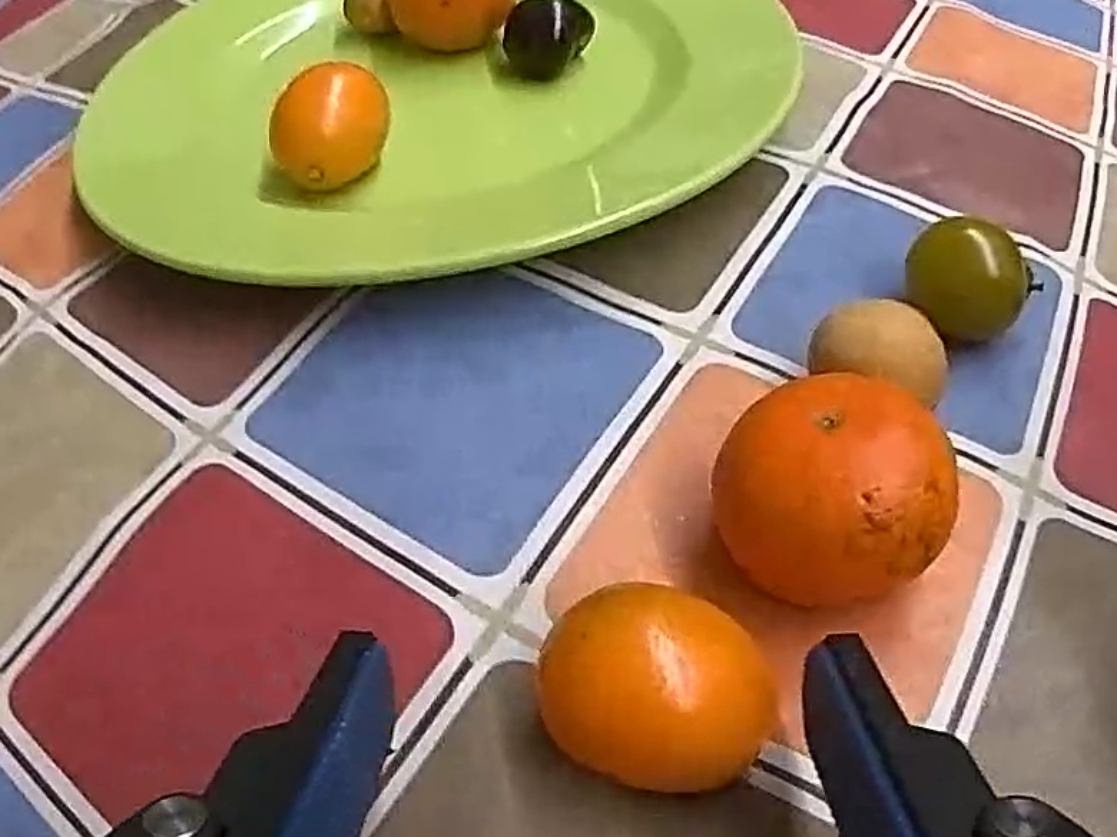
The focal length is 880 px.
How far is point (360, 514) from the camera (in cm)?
16.1
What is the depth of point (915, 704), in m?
0.135
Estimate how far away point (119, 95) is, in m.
0.236
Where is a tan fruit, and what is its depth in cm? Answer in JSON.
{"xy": [877, 352], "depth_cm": 15.5}
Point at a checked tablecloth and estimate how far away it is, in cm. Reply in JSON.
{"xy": [466, 427], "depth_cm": 17.4}
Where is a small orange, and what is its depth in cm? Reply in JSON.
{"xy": [658, 686], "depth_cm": 11.4}
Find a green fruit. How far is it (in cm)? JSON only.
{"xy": [967, 279], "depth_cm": 17.3}
